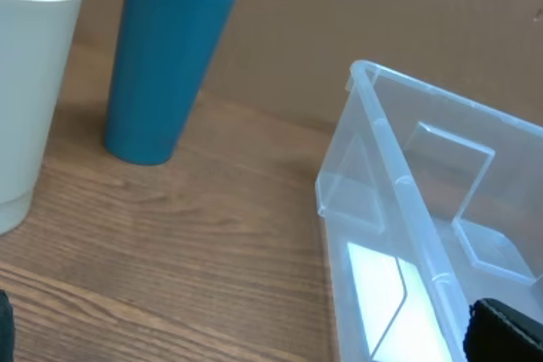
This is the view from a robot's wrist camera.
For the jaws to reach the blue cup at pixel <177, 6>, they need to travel 4.9cm to the left, 1.8cm up and 28.1cm forward.
